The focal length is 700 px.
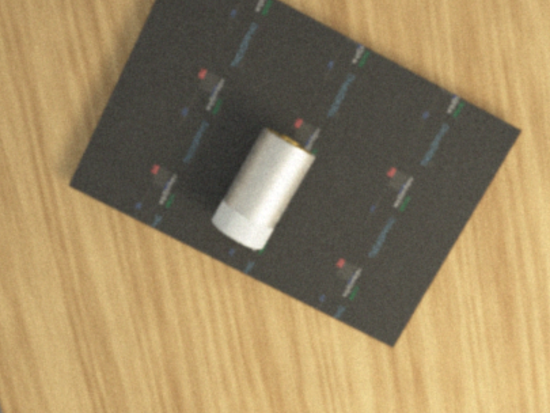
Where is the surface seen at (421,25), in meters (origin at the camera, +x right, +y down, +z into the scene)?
(0.085, -0.105, 0.410)

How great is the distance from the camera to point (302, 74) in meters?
0.404

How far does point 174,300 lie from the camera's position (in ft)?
1.435

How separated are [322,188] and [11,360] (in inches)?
8.92

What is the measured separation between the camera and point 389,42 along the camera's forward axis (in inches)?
16.20

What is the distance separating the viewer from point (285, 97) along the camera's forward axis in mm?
406

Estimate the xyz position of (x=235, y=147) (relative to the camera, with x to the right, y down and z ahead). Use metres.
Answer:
(-0.023, -0.035, 0.411)

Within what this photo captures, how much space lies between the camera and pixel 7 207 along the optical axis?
423 mm

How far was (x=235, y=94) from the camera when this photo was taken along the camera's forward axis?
40.5 cm

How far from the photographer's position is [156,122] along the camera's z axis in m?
0.407

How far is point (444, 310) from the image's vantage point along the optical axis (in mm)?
443
